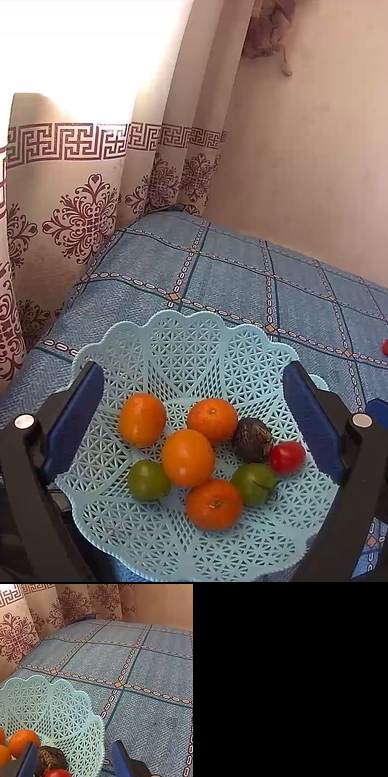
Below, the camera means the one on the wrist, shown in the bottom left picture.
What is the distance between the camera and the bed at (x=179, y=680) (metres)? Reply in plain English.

I'd estimate 0.285 m.

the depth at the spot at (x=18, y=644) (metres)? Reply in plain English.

About 0.417 m from the camera.

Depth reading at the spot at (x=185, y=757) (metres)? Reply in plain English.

0.183 m, roughly.

